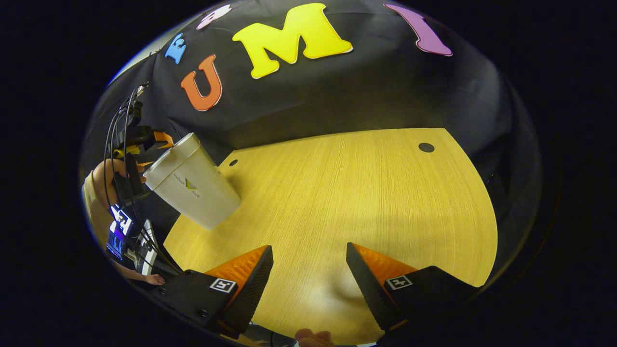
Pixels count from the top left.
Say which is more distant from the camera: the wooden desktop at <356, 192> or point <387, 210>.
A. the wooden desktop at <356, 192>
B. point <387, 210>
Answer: A. the wooden desktop at <356, 192>
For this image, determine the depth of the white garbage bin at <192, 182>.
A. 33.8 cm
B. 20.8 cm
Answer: A. 33.8 cm
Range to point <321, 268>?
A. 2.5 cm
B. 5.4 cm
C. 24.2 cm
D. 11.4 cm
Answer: C. 24.2 cm
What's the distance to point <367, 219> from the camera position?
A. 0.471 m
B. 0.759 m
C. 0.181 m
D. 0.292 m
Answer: D. 0.292 m
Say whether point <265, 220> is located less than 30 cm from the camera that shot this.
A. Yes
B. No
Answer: B. No
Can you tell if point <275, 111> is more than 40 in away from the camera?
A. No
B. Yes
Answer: A. No
